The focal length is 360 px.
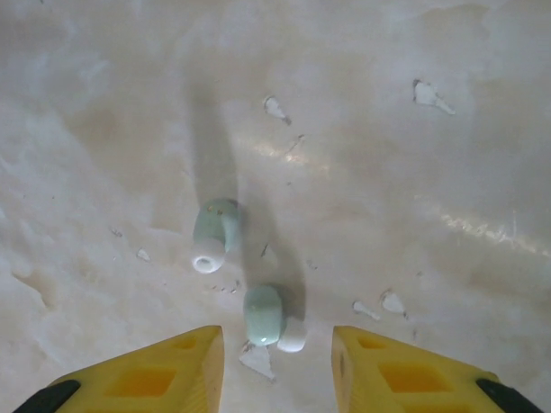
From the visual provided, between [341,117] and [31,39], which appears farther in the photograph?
[31,39]

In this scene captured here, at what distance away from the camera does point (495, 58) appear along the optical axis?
4.38 inches

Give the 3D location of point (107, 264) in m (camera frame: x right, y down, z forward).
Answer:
(-0.073, 0.025, 0.153)

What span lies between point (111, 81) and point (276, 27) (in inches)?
2.83

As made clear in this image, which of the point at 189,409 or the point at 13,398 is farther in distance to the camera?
the point at 13,398

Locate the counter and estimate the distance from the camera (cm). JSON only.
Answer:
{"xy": [420, 169], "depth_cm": 11.9}

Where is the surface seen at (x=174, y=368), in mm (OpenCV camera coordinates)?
(-20, 32, 69)

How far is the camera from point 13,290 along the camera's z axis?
168 mm

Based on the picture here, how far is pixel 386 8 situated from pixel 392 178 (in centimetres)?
5.7

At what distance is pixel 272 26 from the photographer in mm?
128

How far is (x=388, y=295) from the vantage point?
125mm

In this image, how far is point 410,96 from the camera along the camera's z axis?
4.66 inches

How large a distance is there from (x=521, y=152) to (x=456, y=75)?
0.03 m

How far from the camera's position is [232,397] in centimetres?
14.3

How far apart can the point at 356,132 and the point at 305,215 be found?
0.03m

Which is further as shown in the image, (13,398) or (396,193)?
(13,398)

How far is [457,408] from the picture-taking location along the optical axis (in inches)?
2.25

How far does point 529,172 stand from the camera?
4.38 inches
